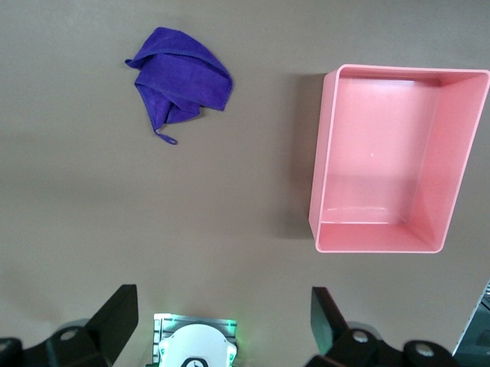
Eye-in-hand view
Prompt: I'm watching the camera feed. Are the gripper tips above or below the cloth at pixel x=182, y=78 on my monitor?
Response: below

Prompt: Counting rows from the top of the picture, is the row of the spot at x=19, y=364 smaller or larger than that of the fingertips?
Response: larger

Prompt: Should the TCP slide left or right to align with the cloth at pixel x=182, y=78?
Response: left

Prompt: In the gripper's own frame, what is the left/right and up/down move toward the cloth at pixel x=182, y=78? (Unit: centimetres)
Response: left by 9.4 and up by 19.9

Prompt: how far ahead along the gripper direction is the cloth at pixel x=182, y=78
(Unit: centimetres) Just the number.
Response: 36.0

